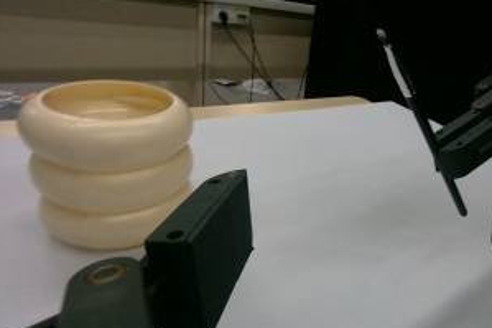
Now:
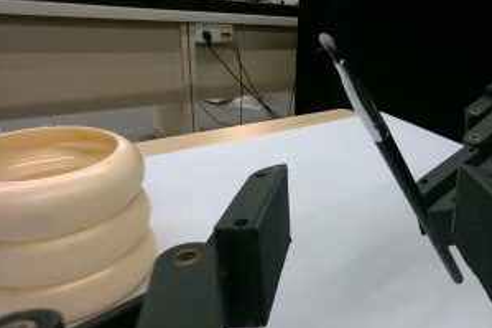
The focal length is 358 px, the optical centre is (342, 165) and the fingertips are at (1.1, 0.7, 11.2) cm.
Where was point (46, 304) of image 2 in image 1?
[106, 230]
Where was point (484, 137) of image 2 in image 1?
[486, 104]
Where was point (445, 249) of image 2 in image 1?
[452, 182]
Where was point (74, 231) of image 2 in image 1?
[135, 170]
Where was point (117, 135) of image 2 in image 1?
[171, 93]
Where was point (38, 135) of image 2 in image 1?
[101, 88]
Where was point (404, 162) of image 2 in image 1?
[425, 117]
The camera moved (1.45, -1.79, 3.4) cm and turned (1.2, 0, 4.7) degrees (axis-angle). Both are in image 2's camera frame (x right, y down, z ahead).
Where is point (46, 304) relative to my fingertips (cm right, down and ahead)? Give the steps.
Match in image 1: (106, 230)
Lens distortion: small
Without the rotation = (106, 230) rotated by (-1.2, 0, -4.7) degrees = (111, 257)
Parallax in x = 111 - 46 = 65 px
Pixels from centre = 111 - 342 = -231 px
Depth = (focal length · move right - pixels from centre · move ahead) / parallax = (358 · 1.45 - (-231) · 3.4) / 65 = (519.1 - (-785.4)) / 65 = 1304.5 / 65 = 20.1 cm
Right of the camera ≈ -16.8 cm
Down from the camera ≈ 7.8 cm
From the fingertips = (right, down, depth) - fingertips = (-16.8, 7.8, 20.1) - (1.1, 0.7, 11.2) = (-17.9, 7.1, 8.9) cm
Between the fingers? no
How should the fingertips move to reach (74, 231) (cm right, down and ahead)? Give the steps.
Match in image 1: (135, 170)
Lens distortion: small
Without the rotation = (135, 170) rotated by (-1.2, 0, -4.7) degrees = (136, 194)
Parallax in x = 136 - 74 = 62 px
Pixels from centre = 136 - 342 = -206 px
Depth = (focal length · move right - pixels from centre · move ahead) / parallax = (358 · 1.45 - (-206) · 3.4) / 62 = (519.1 - (-700.4)) / 62 = 1219.5 / 62 = 19.7 cm
Right of the camera ≈ -14.9 cm
Down from the camera ≈ 3.7 cm
From the fingertips = (right, down, depth) - fingertips = (-14.9, 3.7, 19.7) - (1.1, 0.7, 11.2) = (-16.0, 3.0, 8.5) cm
Between the fingers? no
